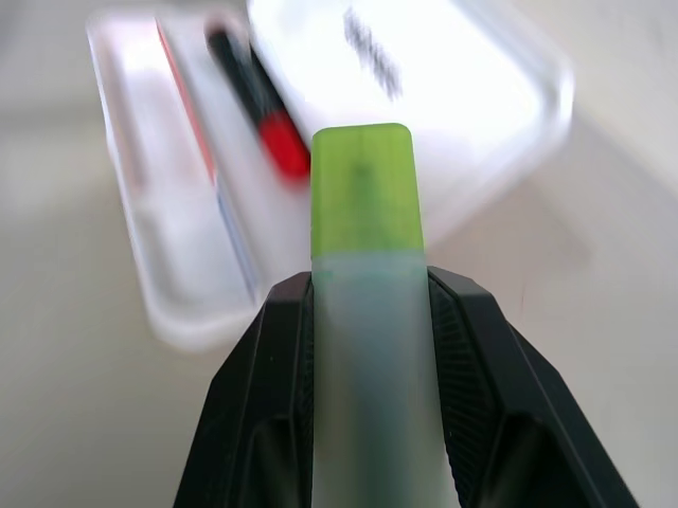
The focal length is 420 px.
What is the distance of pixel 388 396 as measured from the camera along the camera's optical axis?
0.077 metres

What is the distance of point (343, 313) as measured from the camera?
3.29 inches

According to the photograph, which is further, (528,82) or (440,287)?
(528,82)

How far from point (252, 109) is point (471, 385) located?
0.173 meters

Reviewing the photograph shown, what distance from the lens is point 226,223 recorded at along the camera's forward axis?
7.05 inches

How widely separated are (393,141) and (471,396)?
0.061 meters

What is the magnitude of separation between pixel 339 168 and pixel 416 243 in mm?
25

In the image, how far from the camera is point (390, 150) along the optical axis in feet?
0.323

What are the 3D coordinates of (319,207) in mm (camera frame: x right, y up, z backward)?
(-3, 10, -94)

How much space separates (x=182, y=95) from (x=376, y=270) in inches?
7.01

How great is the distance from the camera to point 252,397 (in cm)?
6.0

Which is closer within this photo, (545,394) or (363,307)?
(545,394)

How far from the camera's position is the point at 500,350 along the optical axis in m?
0.063

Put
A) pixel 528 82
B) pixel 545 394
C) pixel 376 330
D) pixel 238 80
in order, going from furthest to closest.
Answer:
pixel 238 80
pixel 528 82
pixel 376 330
pixel 545 394

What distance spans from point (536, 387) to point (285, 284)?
0.050m

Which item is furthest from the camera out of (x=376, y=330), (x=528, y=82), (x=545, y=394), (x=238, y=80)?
(x=238, y=80)

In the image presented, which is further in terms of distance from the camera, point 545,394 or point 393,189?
point 393,189

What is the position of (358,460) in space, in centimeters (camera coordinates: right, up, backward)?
(0.5, -3.7, -7.5)

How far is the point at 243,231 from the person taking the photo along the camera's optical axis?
178 mm

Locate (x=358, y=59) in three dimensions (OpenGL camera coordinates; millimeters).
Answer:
(11, 85, -181)

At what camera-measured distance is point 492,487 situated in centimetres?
6.2

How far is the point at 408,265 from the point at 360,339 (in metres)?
0.018

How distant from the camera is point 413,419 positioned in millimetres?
76
